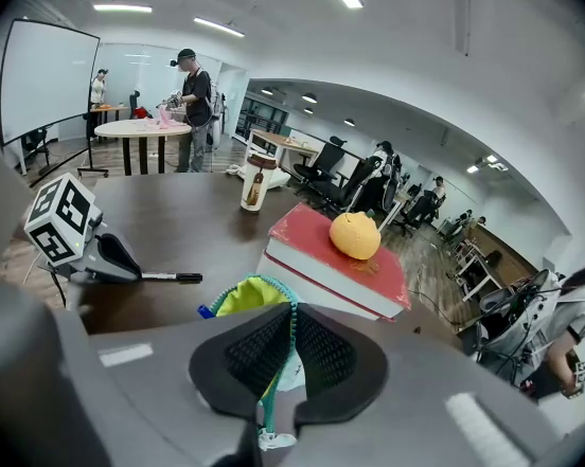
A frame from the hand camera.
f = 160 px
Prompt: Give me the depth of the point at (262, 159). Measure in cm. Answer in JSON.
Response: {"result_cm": 40.8}

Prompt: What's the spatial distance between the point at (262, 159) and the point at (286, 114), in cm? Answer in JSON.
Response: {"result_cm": 629.9}

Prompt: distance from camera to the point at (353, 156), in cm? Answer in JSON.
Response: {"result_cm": 231.7}

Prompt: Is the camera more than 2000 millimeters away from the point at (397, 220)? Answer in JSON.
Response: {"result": true}

